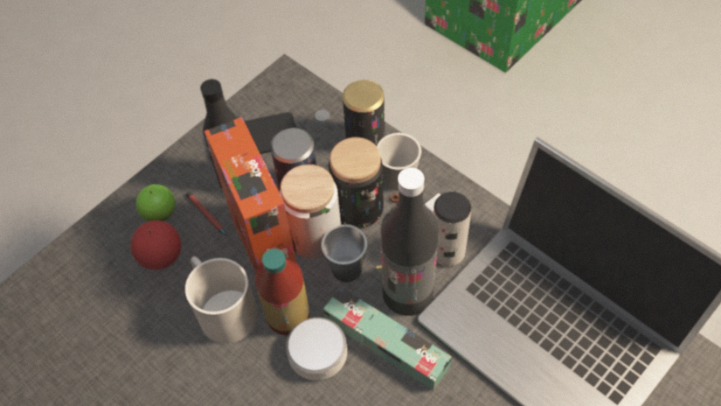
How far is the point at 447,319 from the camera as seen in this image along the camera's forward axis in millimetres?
1191

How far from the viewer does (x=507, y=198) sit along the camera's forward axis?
242.5cm

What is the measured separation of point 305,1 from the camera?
290.5 cm

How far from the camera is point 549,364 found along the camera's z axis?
1149mm

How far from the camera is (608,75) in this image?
2667mm

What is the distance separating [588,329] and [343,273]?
362 millimetres

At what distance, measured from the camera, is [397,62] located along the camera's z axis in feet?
8.962

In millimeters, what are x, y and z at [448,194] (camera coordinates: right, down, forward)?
(125, -12, 1164)

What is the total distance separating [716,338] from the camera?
216.4 cm

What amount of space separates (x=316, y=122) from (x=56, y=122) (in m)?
1.532

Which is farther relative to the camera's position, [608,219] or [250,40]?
[250,40]

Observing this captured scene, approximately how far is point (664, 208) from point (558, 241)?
1.325 m

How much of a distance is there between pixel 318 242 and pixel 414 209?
0.255 meters

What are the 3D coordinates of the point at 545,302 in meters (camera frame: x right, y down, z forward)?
(0.271, 0.145, 1.200)

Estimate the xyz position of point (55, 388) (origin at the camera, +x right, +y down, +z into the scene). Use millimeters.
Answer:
(-437, 265, 1168)

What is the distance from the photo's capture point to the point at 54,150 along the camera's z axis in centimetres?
258.3

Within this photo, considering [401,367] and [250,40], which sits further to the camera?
[250,40]

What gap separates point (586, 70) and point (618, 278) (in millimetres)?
1660

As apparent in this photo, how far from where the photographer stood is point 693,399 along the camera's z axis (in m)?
1.127

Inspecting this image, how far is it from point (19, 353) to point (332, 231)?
49.4 centimetres
